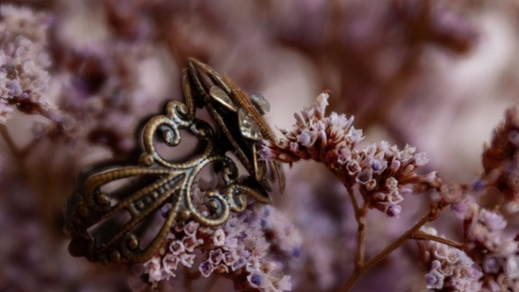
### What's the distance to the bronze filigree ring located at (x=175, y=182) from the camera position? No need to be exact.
about 11 cm

